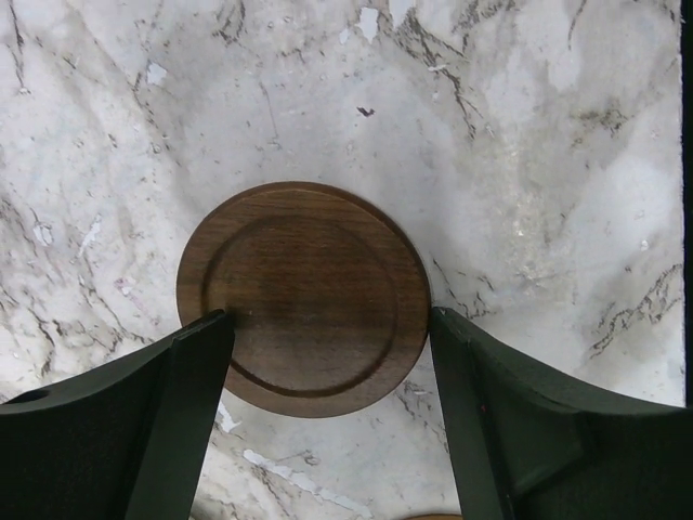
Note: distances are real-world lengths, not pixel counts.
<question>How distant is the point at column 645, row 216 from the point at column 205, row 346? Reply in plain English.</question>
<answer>Around 142 mm, point to point.</answer>
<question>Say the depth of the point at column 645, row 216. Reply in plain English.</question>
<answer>135 mm.</answer>
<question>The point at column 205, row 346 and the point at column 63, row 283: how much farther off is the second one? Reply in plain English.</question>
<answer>Around 38 mm, I think.</answer>
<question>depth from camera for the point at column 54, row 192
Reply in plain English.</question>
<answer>Somewhere near 147 mm.</answer>
